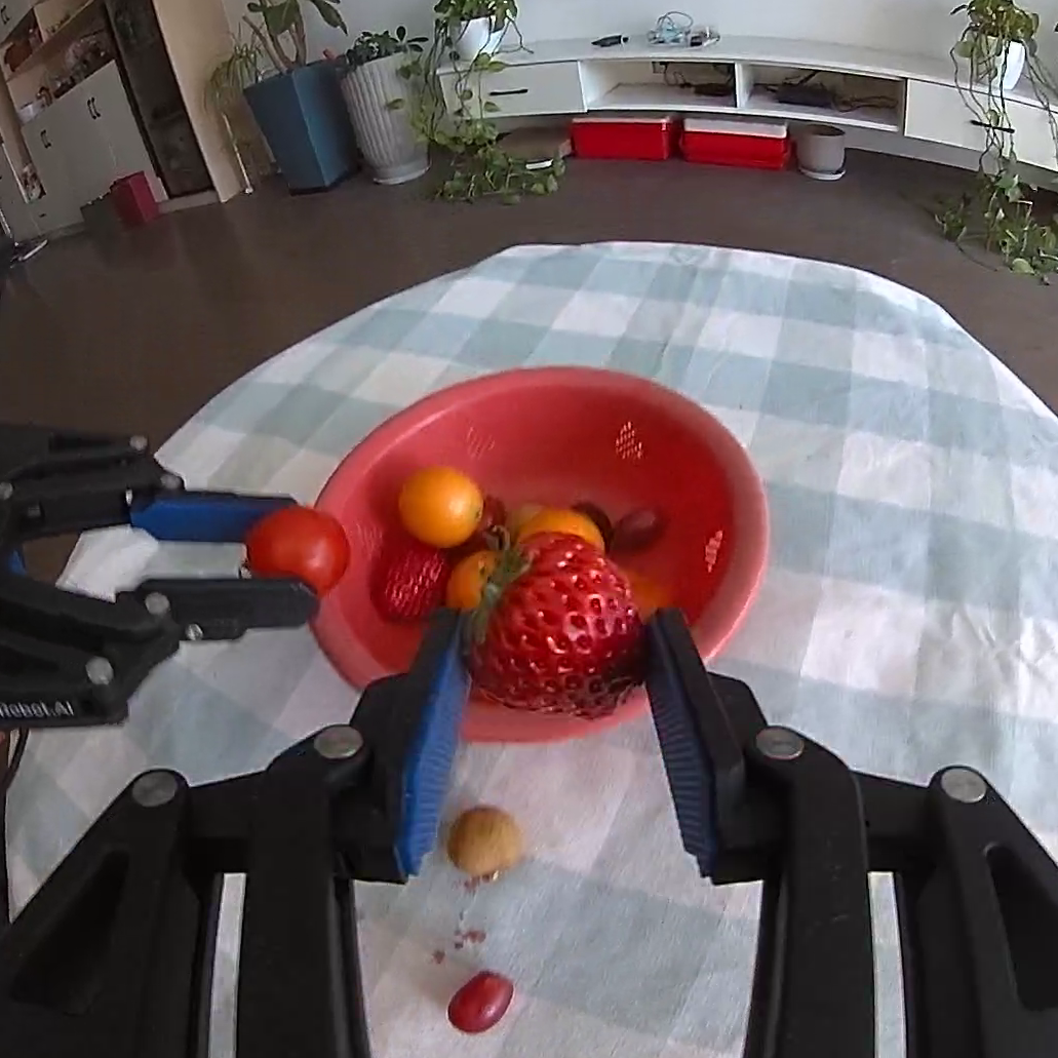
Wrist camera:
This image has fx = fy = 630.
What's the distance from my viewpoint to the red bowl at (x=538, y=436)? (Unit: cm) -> 32.7 centimetres.
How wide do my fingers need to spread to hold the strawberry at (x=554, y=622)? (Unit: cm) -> 3.1 centimetres.
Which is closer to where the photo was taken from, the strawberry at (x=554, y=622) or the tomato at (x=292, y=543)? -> The strawberry.
